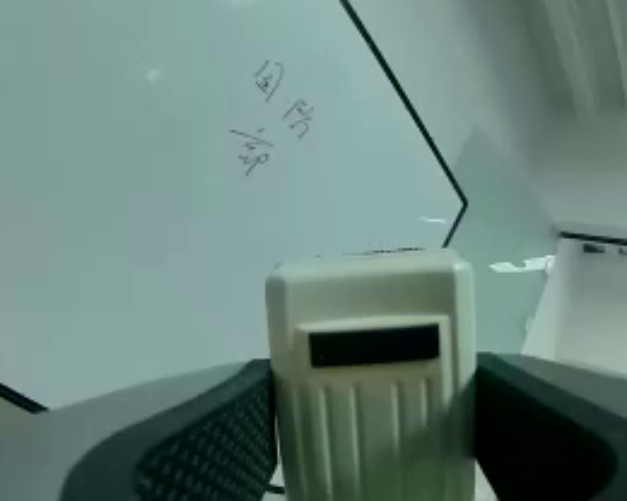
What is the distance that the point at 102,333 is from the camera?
0.521 m

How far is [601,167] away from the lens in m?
1.747

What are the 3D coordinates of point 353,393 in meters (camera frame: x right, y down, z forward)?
(0.009, 0.034, 0.083)

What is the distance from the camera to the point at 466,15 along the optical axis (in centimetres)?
147.1

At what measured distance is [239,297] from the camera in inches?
25.40

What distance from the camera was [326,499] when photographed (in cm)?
8.4

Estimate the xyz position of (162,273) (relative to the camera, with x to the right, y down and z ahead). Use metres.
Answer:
(-0.234, 0.039, 0.561)

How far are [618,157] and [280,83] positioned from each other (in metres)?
2.192

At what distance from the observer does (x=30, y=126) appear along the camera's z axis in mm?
413

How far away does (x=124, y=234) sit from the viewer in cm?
51.7

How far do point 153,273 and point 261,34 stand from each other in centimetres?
43.5

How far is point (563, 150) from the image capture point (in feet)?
6.405

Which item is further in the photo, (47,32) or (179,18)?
(179,18)

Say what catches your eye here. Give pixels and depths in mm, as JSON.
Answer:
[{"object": "eraser", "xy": [367, 425], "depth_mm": 83}]

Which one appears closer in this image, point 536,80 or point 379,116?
point 379,116

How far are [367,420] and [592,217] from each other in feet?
7.427

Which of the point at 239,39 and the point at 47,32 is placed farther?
the point at 239,39

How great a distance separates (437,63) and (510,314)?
117.4cm
